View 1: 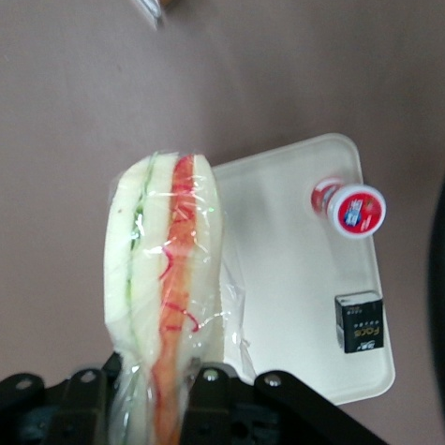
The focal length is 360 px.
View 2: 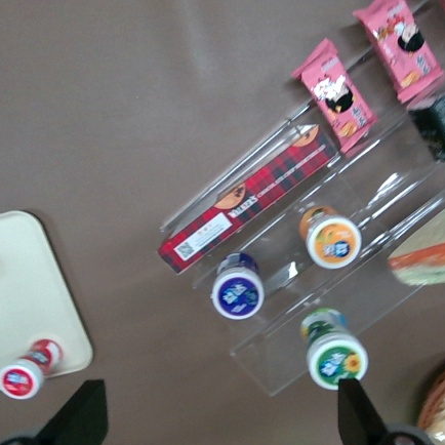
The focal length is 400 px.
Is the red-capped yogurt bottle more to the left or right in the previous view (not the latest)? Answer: right
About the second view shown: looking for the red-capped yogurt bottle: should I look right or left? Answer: left
